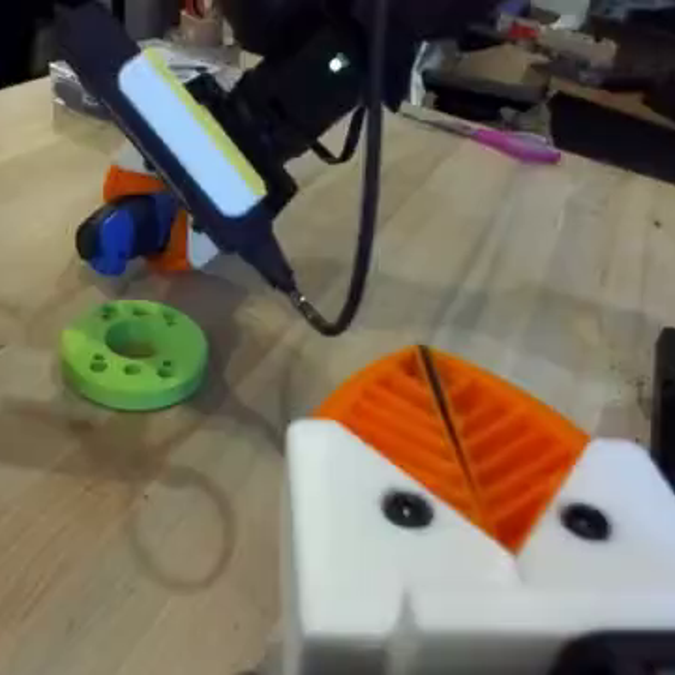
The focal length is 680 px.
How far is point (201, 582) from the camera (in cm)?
31.2
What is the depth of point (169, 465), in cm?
36.4
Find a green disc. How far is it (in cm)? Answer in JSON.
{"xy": [134, 345], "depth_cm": 43.0}
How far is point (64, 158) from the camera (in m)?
0.64
